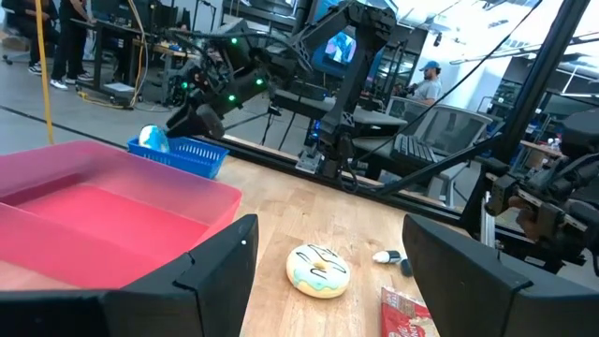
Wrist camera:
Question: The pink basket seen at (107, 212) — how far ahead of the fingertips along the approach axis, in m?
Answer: Still 0.263 m.

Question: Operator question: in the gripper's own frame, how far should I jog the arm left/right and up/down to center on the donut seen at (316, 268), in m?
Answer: Shift 0.007 m right and 0.182 m down.

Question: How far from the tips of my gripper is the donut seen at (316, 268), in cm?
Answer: That's about 28.1 cm.

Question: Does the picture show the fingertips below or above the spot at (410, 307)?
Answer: The fingertips appear above the spot at (410, 307) in the picture.

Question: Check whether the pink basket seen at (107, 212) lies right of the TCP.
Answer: No

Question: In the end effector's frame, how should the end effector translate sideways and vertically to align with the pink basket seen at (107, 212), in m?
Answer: Shift 0.272 m left and 0.132 m down.

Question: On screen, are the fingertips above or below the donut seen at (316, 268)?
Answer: The fingertips appear above the donut seen at (316, 268) in the image.

